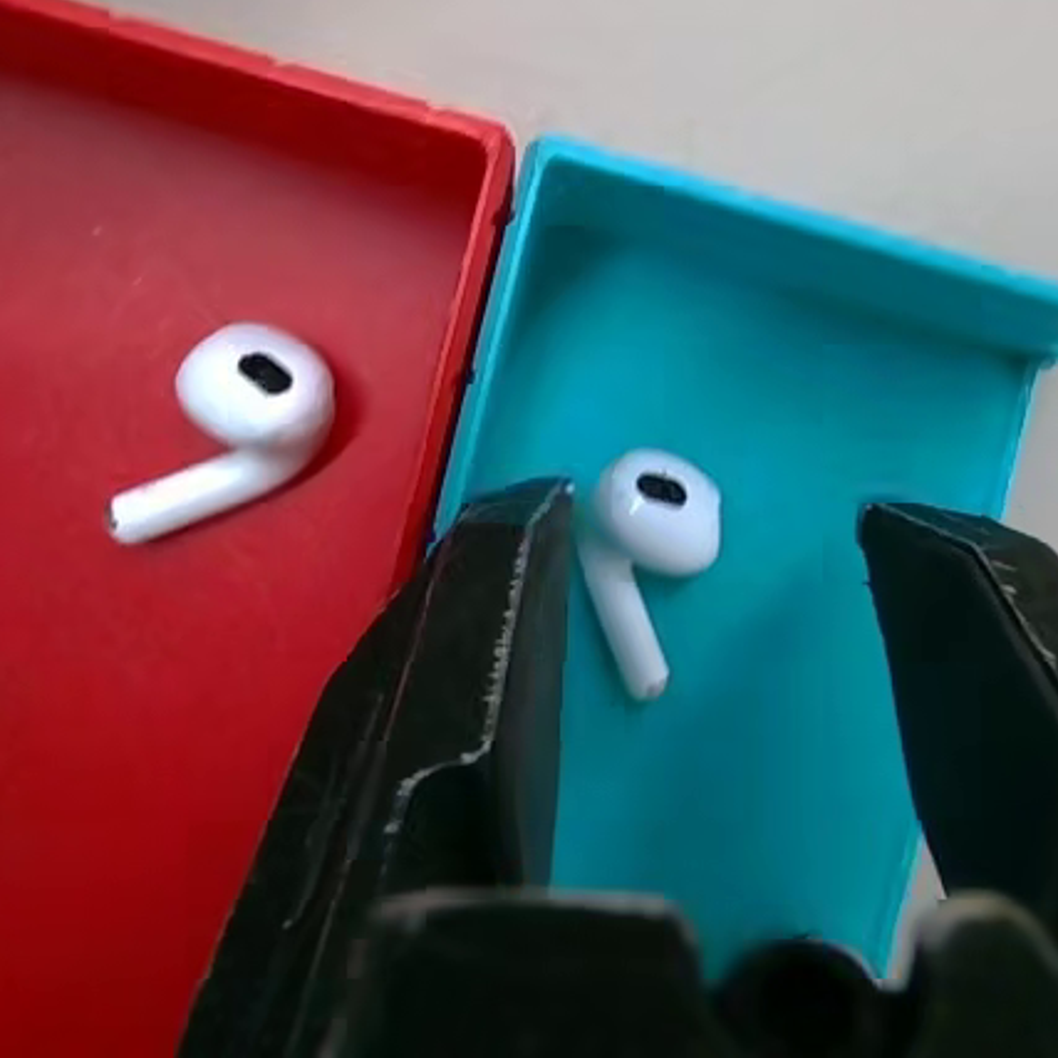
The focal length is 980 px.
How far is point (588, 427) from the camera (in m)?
0.116
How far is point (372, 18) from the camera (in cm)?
11.4
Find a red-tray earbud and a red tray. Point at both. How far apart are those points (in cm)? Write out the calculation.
Red-tray earbud: pixel (239, 419), depth ≈ 10.6 cm
Red tray: pixel (95, 685), depth ≈ 11.6 cm
Gap in the image plane ≈ 3.8 cm
Depth gap = 11.6 - 10.6 = 1.0 cm
Distance = √(gap in the image plane² + depth gap²) = √(3.8² + 1.0²) = 3.9 cm
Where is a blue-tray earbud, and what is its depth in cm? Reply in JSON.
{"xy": [645, 531], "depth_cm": 11.0}
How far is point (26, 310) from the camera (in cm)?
11.3
